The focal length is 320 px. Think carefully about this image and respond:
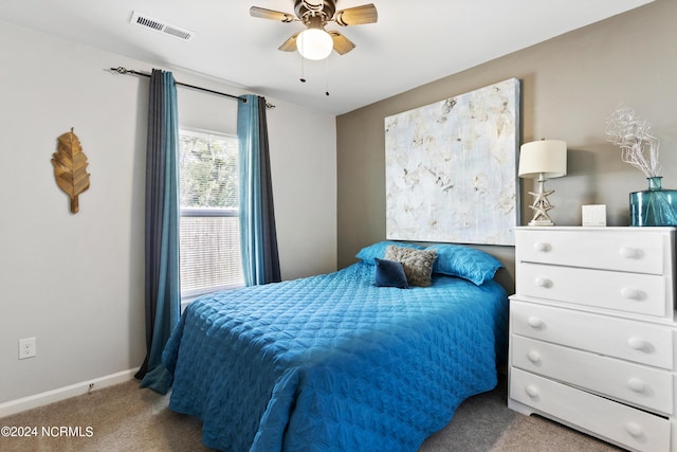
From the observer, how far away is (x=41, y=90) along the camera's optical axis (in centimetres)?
219

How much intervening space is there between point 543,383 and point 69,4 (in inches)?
141

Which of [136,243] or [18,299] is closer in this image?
[18,299]

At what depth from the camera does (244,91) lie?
3.18m

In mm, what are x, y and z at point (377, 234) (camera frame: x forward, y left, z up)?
(3535, -424, -93)

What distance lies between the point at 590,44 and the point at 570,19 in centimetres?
23

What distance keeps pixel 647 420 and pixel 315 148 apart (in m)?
3.39

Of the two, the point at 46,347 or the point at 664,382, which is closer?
the point at 664,382

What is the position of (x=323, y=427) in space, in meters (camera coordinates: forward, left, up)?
(1.16, 0.06, -0.72)

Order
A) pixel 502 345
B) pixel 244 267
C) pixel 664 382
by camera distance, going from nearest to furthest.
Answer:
pixel 664 382 → pixel 502 345 → pixel 244 267

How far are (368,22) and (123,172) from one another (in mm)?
2096

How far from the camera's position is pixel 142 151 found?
259cm

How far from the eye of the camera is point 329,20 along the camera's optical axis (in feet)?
6.42

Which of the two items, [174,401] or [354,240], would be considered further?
[354,240]

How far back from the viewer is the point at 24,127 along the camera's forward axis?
2.13 meters

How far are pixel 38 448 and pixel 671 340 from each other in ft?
10.7

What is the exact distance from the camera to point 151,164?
99.2 inches

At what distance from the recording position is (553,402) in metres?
1.87

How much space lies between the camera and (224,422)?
5.08 ft

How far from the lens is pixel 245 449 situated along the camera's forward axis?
4.50 feet

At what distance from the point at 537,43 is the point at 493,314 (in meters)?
1.99

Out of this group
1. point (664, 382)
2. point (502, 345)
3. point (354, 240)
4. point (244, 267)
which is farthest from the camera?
point (354, 240)

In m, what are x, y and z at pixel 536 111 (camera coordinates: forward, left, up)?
(2.39, -1.47, 0.85)
